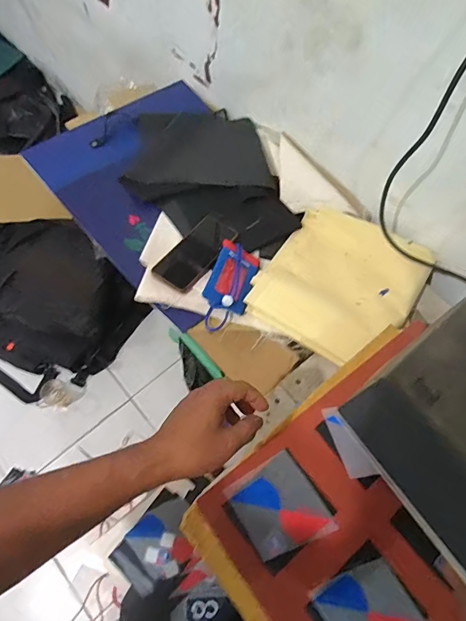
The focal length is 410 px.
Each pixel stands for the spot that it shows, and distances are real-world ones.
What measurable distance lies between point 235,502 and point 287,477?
0.067 meters

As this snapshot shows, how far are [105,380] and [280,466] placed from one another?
0.927 metres

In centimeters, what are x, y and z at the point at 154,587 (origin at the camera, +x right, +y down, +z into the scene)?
(-10.6, 37.2, 55.0)

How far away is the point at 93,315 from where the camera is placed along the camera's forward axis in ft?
4.054

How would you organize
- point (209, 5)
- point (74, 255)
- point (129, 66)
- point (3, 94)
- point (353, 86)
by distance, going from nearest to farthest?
point (353, 86), point (209, 5), point (129, 66), point (74, 255), point (3, 94)

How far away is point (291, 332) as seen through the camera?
2.227 ft

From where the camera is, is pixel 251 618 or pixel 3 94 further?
pixel 3 94

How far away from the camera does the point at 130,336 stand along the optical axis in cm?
133.5

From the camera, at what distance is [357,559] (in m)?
0.454

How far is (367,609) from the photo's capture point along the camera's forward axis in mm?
428

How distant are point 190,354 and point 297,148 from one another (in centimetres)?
71.0

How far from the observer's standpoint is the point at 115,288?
123.4 cm

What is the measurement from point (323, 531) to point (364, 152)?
0.605m

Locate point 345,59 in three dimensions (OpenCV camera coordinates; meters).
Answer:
(0.183, -0.410, 0.669)

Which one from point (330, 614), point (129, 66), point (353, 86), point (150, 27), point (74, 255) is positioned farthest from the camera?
point (74, 255)

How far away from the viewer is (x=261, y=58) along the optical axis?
2.582ft

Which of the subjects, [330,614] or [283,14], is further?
[283,14]

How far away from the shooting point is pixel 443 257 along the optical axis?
2.379ft

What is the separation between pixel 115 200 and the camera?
2.898 ft

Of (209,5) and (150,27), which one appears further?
(150,27)

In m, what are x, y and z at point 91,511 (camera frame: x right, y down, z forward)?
(-0.114, 0.163, 0.332)

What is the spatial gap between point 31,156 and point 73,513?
2.461 ft

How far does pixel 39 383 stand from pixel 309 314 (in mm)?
969
